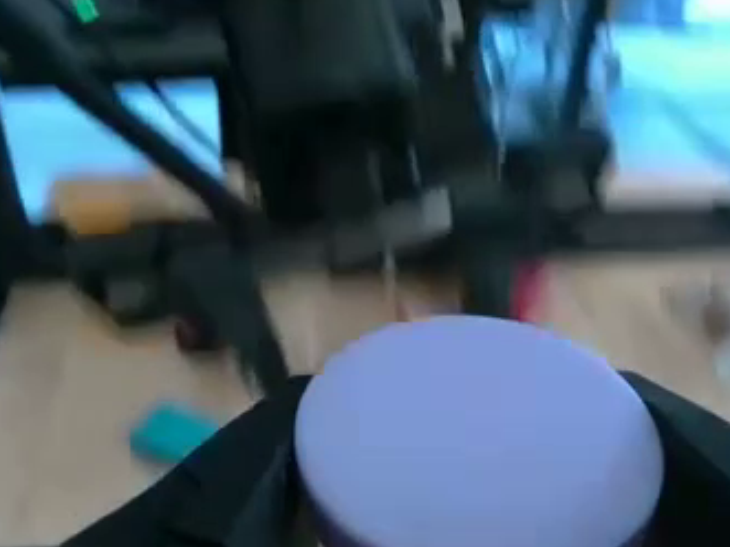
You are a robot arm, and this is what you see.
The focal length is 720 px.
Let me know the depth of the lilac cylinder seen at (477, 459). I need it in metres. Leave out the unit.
0.081

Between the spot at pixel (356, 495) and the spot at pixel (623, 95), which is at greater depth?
spot at pixel (623, 95)

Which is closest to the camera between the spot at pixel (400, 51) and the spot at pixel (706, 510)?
spot at pixel (706, 510)

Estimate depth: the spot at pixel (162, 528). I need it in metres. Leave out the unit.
0.062

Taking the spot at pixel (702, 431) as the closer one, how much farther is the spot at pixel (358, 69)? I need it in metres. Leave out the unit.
0.121

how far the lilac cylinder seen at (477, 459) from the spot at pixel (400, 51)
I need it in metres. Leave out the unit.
0.147

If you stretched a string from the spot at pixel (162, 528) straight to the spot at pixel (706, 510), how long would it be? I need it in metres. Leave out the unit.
0.054

